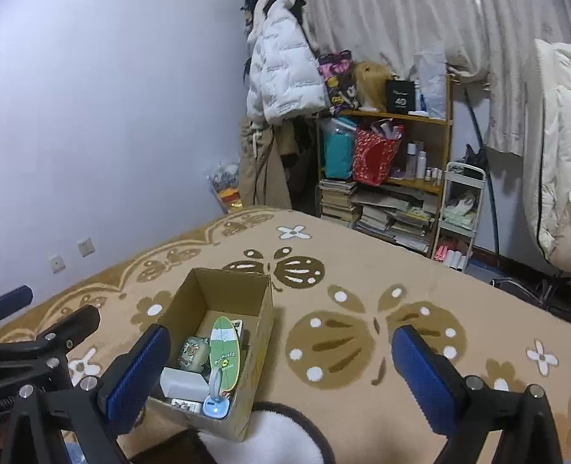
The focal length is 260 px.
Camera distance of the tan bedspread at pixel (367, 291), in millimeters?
The camera is 517 mm from the tan bedspread at pixel (367, 291).
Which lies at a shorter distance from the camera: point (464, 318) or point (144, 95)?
Point (464, 318) is the nearer one.
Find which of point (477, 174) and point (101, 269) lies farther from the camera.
Point (101, 269), I'd say.
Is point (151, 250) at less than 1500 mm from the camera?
Yes.
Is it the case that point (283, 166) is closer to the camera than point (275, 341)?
No.
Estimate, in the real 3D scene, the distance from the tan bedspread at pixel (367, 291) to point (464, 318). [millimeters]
About 219 mm apart.
